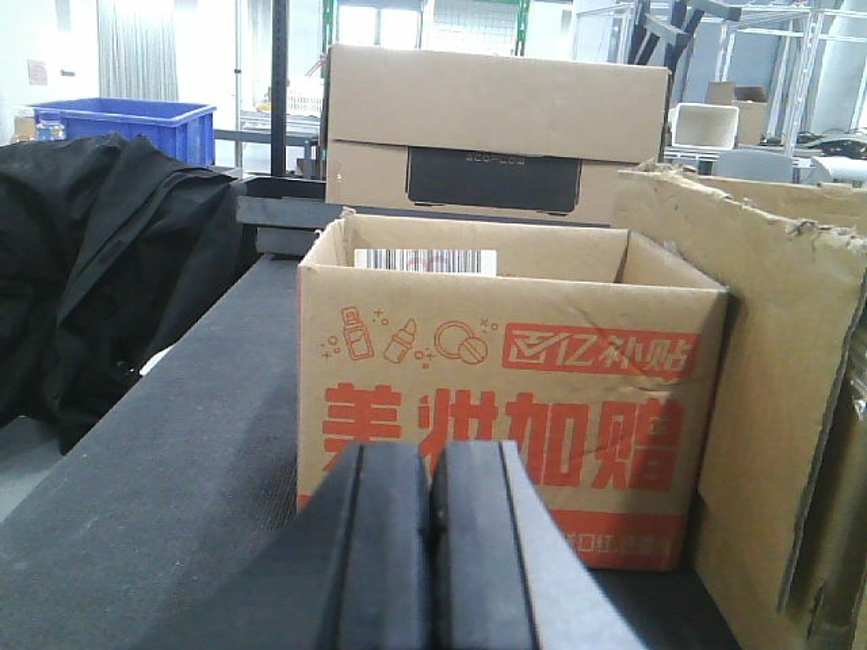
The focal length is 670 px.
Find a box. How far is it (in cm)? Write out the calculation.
Position in the image: (576, 355)
Edges: (299, 354), (706, 411)
Apparent span = √((706 - 299)² + (411 - 354)²) = 411 px
True span ≈ 19.8 cm
Distance from the camera = focal length × true span / apparent span = 670 × 19.8 / 411 = 32.3 cm
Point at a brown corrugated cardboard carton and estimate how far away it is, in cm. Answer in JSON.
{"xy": [780, 540], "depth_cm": 26.7}
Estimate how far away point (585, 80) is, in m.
0.887
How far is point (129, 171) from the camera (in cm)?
107.1
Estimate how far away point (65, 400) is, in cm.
105.9
